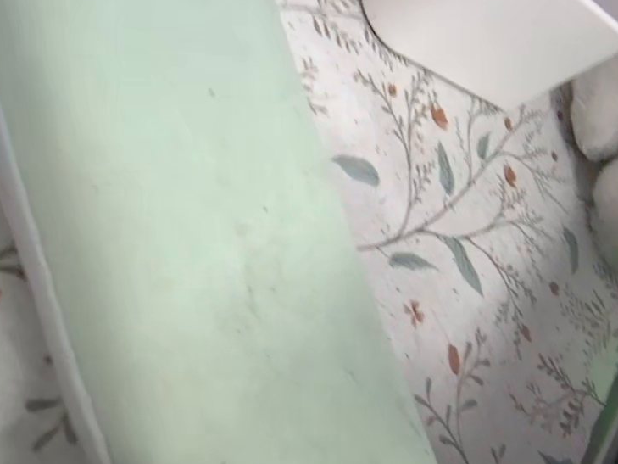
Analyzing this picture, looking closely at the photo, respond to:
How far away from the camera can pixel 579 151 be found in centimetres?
39.0

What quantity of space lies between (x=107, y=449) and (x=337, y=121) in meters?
0.158

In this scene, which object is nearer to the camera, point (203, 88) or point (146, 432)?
point (146, 432)

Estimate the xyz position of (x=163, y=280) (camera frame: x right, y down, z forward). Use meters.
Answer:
(-0.029, 0.009, 0.106)

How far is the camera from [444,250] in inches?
9.96

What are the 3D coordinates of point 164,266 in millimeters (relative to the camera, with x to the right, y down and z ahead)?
(-29, 6, 107)

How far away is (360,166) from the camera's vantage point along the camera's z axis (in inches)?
9.03

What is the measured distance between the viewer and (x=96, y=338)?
0.099 m

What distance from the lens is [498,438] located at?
9.26 inches

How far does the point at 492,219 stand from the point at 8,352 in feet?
0.772

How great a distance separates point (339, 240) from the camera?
14.6 centimetres

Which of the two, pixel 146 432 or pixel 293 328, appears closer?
pixel 146 432

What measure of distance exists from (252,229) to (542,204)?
0.807 ft

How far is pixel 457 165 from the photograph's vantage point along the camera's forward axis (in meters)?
0.283

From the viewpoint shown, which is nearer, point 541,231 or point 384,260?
point 384,260

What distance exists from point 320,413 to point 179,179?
5.4 centimetres

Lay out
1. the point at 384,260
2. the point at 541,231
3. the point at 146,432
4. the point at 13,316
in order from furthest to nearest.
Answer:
the point at 541,231
the point at 384,260
the point at 13,316
the point at 146,432

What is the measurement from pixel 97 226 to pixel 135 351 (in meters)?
0.023

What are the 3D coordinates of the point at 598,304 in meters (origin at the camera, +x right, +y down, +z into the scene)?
(0.155, 0.040, 0.339)

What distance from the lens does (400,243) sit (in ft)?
0.762

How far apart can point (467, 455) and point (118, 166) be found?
17.1 cm

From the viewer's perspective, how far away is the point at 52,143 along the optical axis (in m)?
0.105

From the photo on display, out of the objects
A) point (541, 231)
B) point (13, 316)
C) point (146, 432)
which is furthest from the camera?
point (541, 231)
